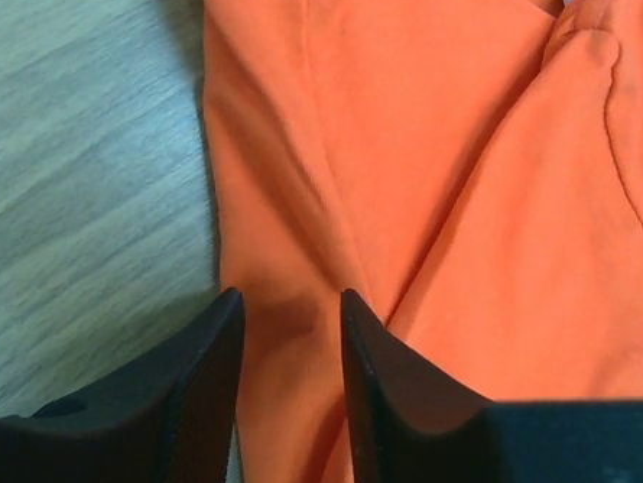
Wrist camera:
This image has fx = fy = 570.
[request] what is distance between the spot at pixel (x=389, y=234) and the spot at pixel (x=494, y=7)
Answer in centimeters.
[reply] Around 8.3cm, point to point.
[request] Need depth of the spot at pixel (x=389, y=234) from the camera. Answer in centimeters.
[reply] The camera is 16.5cm from the spot at pixel (x=389, y=234).
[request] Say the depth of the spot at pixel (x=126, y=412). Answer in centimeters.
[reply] Looks like 7.0cm.
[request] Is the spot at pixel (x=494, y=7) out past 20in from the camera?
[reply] no
